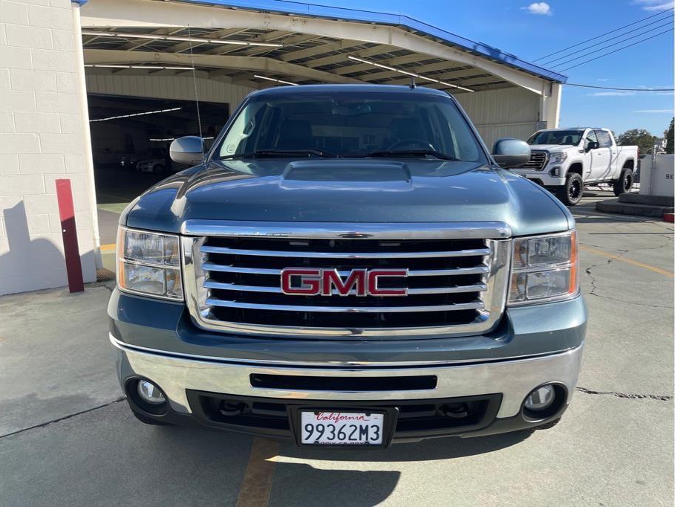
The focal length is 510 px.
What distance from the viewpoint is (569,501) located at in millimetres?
2258

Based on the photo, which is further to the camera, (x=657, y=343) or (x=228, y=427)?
(x=657, y=343)

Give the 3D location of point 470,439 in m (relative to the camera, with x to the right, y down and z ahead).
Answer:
(0.70, 0.98, 2.69)

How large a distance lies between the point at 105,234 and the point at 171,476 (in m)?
7.47

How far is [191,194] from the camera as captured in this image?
7.15ft

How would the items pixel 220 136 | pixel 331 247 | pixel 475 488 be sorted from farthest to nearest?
pixel 220 136 → pixel 475 488 → pixel 331 247

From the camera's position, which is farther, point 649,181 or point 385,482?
point 649,181

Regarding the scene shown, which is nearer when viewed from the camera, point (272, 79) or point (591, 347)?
point (591, 347)

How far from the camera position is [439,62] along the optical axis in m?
19.5

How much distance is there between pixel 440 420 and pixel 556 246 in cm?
87

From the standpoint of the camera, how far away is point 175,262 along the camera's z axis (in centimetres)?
208

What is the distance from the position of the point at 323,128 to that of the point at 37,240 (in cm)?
402

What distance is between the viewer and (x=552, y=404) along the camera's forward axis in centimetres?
216

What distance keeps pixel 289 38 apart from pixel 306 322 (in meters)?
15.3

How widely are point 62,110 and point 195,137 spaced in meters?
2.84

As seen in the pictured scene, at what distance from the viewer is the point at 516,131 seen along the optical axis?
76.9ft

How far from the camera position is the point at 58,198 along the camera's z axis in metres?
5.44

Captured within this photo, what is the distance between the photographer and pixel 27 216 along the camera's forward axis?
5541 millimetres

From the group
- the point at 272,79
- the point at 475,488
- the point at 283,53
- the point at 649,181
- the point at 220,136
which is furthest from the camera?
the point at 272,79

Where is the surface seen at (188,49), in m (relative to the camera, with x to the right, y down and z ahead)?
(-4.84, -6.61, 16.45)

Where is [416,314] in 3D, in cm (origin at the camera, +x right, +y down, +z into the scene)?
(32, 25, 207)

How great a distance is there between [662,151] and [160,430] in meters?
22.7

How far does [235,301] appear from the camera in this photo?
205cm
